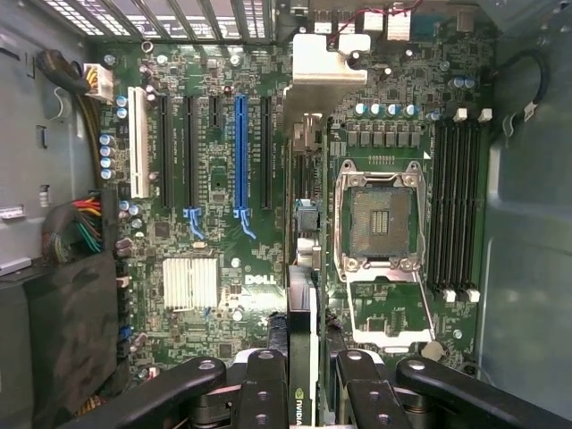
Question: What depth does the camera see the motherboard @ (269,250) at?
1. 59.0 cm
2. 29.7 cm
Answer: 2

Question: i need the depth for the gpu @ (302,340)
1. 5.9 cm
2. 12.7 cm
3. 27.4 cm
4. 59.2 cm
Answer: 2

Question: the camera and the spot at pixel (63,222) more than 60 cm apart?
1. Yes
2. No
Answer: 2

